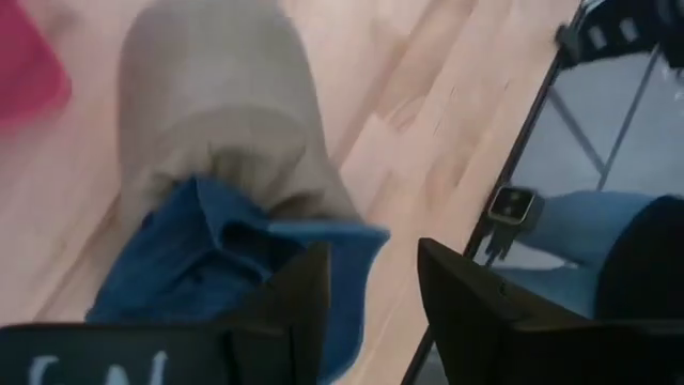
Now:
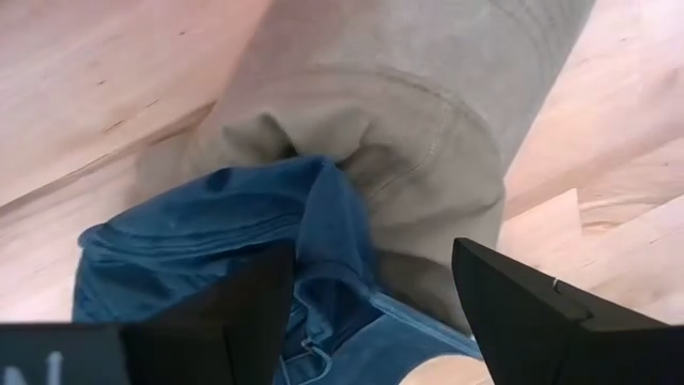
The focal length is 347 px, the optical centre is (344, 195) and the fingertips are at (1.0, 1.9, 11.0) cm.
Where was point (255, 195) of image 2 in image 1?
[173, 219]
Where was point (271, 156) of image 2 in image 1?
[168, 192]
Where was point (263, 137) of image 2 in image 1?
[158, 185]
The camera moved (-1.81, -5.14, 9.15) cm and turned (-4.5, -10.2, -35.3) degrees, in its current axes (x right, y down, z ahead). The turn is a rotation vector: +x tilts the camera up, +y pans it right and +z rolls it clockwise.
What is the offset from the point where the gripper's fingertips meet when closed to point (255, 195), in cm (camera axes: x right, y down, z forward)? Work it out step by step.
Match in image 1: (173, 219)
Lens distortion: small
Corrected for the turn = (173, 219) rotated by (4.5, 10.2, 35.3) degrees = (264, 113)
Disparity in y = 113 - 195 = -82 px
Pixels from centre = 113 - 195 = -82 px
Depth = (focal length × move down - pixels from centre × move ahead) / disparity = (347 × (-5.14) - (-82) × 9.15) / (-82) = (-1783.58 - (-750.3)) / (-82) = -1033.28 / (-82) = 12.6 cm
Right of the camera = (x - centre x) × depth / focal length = (255 - 344) × 12.6 / 347 = -3.2 cm
Down from the camera = (y - centre y) × depth / focal length = (195 - 195) × 12.6 / 347 = 0.0 cm
From the fingertips = (right, down, depth) - fingertips = (-3.2, 0.0, 12.6) - (1.0, 1.9, 11.0) = (-4.2, -1.9, 1.6) cm
Between the fingers? no
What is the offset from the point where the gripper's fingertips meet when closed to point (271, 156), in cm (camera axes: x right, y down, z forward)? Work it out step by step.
Match in image 1: (168, 192)
Lens distortion: small
Corrected for the turn = (168, 192) rotated by (4.5, 10.2, 35.3) degrees = (274, 89)
Disparity in y = 89 - 156 = -67 px
Pixels from centre = 89 - 195 = -106 px
Depth = (focal length × move down - pixels from centre × move ahead) / disparity = (347 × (-5.14) - (-106) × 9.15) / (-67) = (-1783.58 - (-969.9)) / (-67) = -813.68 / (-67) = 12.1 cm
Right of the camera = (x - centre x) × depth / focal length = (271 - 344) × 12.1 / 347 = -2.5 cm
Down from the camera = (y - centre y) × depth / focal length = (156 - 195) × 12.1 / 347 = -1.4 cm
From the fingertips = (right, down, depth) - fingertips = (-2.5, -1.4, 12.1) - (1.0, 1.9, 11.0) = (-3.5, -3.3, 1.1) cm
Between the fingers? no
